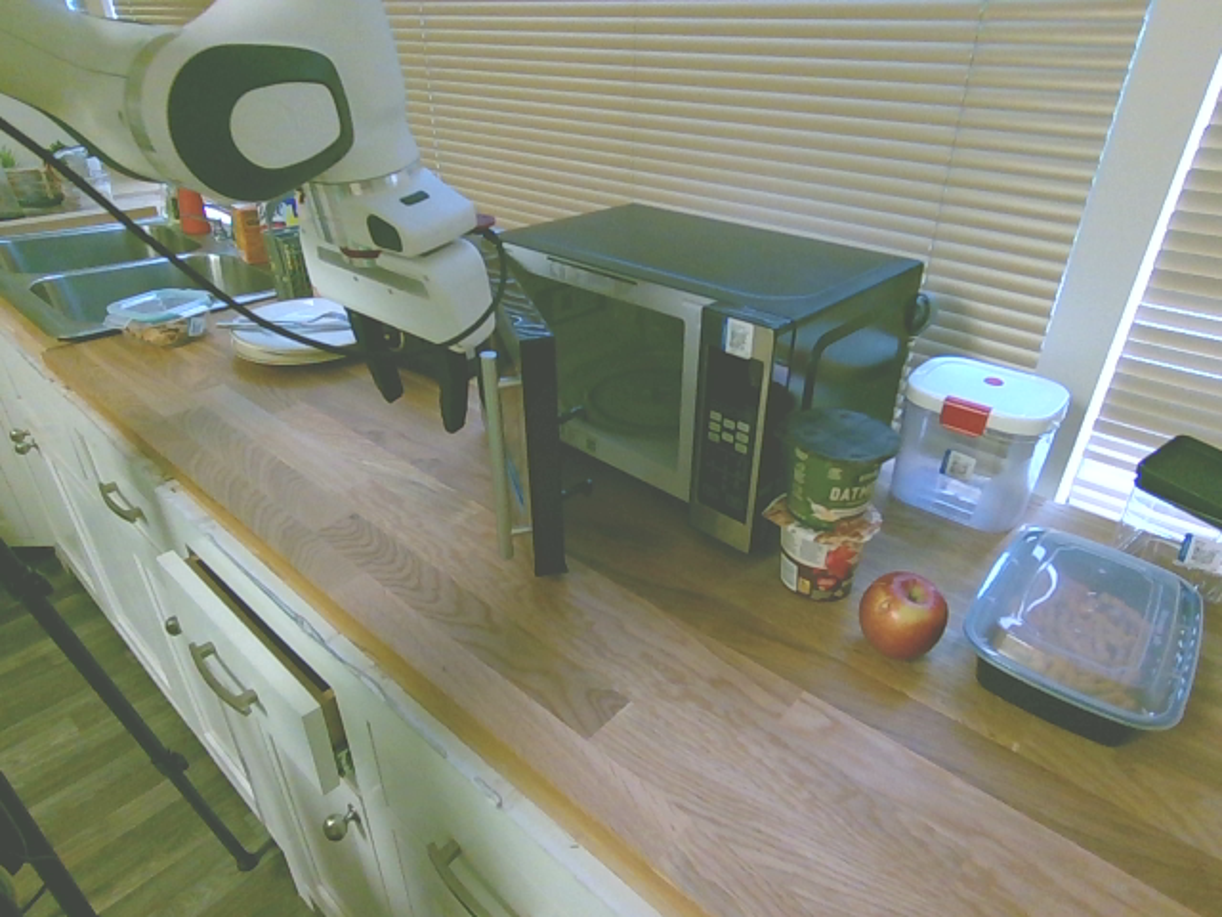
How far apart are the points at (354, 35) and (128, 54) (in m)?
0.128
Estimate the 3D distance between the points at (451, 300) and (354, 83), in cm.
14.8
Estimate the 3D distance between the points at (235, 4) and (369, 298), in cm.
22.0
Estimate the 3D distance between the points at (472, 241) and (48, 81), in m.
0.263
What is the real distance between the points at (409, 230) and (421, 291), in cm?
6.1
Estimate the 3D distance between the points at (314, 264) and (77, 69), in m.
0.208
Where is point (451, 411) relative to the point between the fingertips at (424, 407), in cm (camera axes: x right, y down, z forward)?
3.4, 0.6, -4.4
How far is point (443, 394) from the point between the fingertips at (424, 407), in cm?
6.3
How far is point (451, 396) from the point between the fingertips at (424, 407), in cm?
6.5
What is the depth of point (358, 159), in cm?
50.8
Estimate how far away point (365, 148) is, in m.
0.507
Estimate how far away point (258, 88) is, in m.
0.422
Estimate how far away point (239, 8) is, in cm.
43.3
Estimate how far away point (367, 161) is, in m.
0.512
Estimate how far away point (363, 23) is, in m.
0.473
